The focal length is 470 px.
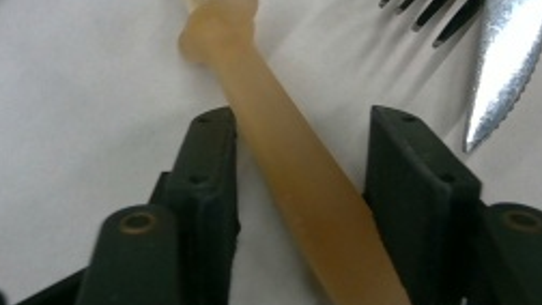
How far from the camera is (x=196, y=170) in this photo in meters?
0.072

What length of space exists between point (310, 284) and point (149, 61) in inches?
2.56

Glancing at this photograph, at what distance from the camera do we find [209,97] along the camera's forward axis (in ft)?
0.365

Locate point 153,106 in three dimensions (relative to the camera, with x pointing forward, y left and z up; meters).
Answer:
(0.111, 0.028, 0.011)

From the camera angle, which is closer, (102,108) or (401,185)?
(401,185)

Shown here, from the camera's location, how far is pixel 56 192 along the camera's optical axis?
11.0cm

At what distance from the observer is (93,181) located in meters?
0.110

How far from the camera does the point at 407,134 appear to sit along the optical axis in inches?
3.21

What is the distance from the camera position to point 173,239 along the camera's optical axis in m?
0.061

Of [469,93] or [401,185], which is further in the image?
[469,93]

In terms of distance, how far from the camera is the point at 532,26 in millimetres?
109

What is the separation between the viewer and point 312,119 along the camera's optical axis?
11.2cm

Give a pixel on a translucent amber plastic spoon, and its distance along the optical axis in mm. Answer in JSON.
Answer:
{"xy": [293, 168], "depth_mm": 89}

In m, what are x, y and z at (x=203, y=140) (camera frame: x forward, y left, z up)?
(0.083, 0.012, 0.002)

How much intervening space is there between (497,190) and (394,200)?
46mm

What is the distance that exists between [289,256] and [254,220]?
1.2cm

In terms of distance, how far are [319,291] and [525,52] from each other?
7.4 centimetres
